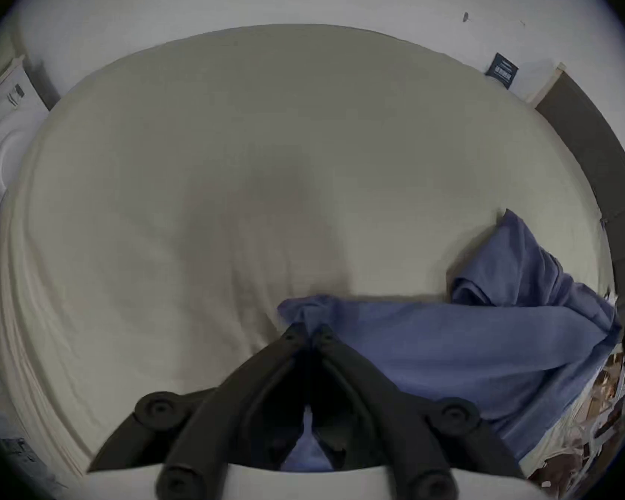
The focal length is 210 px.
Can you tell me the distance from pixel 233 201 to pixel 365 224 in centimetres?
10.3

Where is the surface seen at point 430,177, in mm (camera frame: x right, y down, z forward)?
(116, -70, 179)

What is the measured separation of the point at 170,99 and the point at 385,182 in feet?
0.971

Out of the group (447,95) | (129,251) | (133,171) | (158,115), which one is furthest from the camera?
(447,95)

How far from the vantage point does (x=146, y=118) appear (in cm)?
18.0

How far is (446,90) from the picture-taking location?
26.5 cm

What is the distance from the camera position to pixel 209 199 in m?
0.150

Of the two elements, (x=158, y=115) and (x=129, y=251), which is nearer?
(x=129, y=251)

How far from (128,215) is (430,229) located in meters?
0.265

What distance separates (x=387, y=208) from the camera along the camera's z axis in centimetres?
16.2

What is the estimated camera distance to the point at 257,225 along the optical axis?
0.148 m

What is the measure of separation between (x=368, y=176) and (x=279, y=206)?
81 millimetres

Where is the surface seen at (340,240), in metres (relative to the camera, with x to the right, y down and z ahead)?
(0.020, -0.007, 0.151)

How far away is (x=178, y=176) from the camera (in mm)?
155

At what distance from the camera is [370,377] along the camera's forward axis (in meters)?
0.067

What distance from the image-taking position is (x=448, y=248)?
159 millimetres

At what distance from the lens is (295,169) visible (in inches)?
6.51

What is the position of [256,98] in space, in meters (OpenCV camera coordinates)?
(-0.065, -0.173, 0.196)

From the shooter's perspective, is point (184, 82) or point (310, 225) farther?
point (184, 82)

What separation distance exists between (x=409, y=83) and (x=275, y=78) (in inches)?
8.56

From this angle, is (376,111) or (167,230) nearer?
(167,230)

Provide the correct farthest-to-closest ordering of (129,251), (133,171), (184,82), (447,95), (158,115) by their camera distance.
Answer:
(447,95), (184,82), (158,115), (133,171), (129,251)

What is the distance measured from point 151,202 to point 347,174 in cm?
17.3
